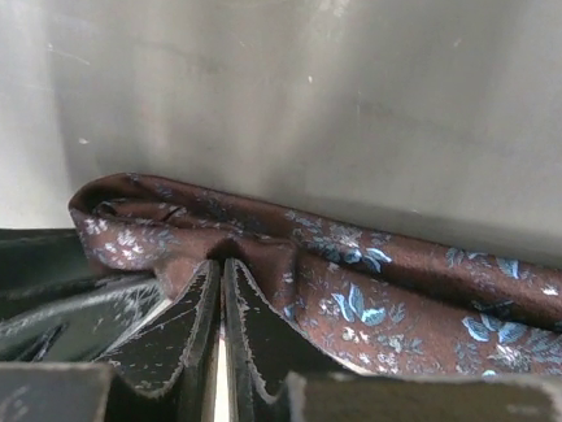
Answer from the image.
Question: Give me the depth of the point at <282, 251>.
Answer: 14.2 cm.

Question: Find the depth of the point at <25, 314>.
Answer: 13.1 cm.

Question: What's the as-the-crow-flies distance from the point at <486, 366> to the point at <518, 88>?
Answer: 6.5 cm.

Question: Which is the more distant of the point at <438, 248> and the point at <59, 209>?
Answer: The point at <59, 209>.

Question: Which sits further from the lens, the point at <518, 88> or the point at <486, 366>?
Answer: The point at <486, 366>.

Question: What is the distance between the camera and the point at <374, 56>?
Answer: 11.3 cm.

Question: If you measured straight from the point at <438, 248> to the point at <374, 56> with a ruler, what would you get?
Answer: 4.8 cm.

